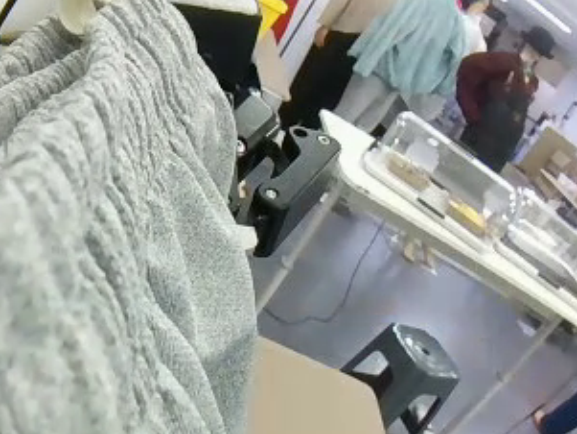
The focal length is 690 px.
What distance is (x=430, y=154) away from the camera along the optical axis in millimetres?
2037

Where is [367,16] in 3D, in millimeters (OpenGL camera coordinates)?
(483, 1191, -4025)

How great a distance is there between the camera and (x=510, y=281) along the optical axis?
1951mm

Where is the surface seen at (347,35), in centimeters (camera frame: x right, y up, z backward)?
(37.4, 109.5, -412.0)

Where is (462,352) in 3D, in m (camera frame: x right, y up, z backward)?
(0.929, -0.684, -3.546)

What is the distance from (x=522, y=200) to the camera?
83.16 inches

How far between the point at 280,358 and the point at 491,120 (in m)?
3.23

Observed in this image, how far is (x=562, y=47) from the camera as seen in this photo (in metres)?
5.73

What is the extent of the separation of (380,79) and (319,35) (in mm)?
695

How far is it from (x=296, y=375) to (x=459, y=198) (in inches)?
51.26

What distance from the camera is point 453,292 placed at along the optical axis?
424.0cm

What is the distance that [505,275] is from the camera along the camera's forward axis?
1946 mm

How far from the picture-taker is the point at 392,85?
371.7cm

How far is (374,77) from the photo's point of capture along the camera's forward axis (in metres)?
3.79

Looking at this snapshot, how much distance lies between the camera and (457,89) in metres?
3.87
